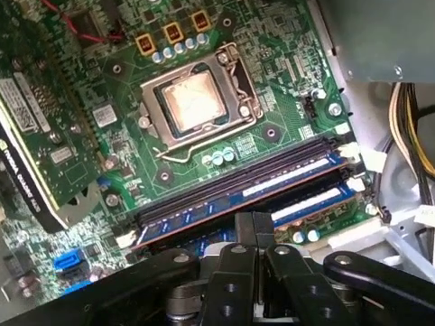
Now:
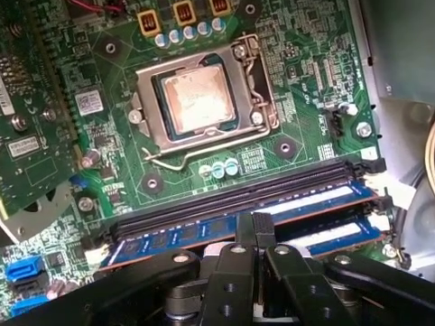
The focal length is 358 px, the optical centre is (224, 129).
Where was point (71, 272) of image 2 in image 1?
[107, 258]
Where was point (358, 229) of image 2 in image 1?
[338, 192]
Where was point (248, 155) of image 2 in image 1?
[241, 143]
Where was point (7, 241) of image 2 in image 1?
[59, 227]
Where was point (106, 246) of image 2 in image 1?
[133, 232]
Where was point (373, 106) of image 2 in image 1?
[341, 89]
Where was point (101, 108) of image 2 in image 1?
[115, 119]
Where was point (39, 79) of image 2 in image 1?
[63, 101]
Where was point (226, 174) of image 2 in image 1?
[224, 161]
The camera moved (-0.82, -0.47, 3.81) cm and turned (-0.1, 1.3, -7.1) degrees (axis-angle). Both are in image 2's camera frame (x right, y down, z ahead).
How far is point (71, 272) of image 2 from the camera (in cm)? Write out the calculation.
In image 1: (107, 258)
Lens distortion: small
With the camera's turn undone = (107, 258) rotated by (0.1, -1.3, 7.1) degrees = (83, 242)
Shift in y = 242 - 272 = -30 px
Pixels from centre = 242 - 129 = 113 px
Depth = (focal length · move down - pixels from centre · move ahead) / shift = (358 · (-0.47) - 113 · 3.81) / (-30) = (-168.26 - 430.53) / (-30) = -598.79 / (-30) = 20.0 cm
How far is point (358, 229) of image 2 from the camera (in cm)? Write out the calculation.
In image 1: (338, 192)
Lens distortion: small
With the camera's turn undone = (338, 192) rotated by (0.1, -1.3, 7.1) degrees = (321, 204)
Shift in x = 321 - 358 = -37 px
Pixels from centre = 321 - 224 = 97 px
Depth = (focal length · move right - pixels from centre · move ahead) / shift = (358 · (-0.82) - 97 · 3.81) / (-37) = (-293.56 - 369.57) / (-37) = -663.13 / (-37) = 17.9 cm
